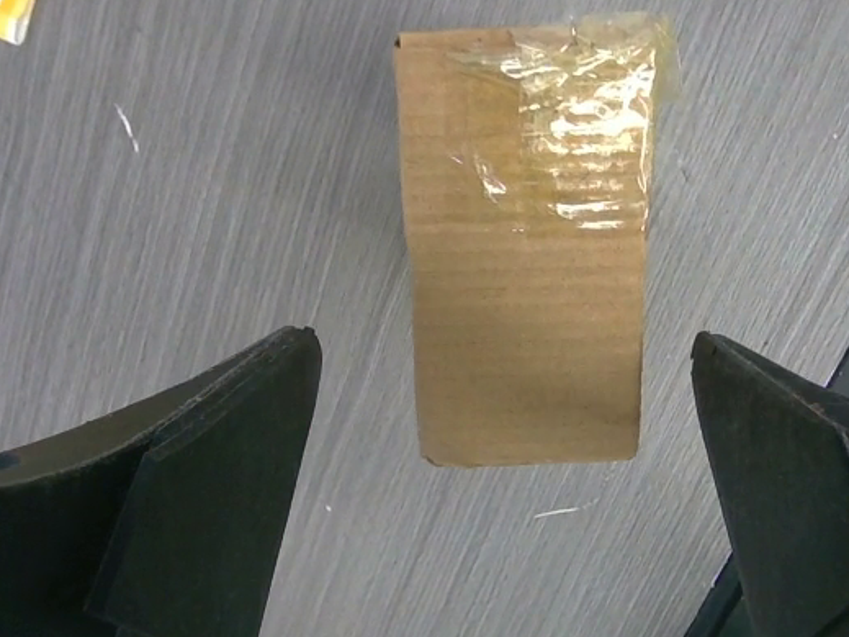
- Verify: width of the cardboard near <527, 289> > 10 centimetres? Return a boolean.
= False
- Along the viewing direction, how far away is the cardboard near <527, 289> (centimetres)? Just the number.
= 13.2
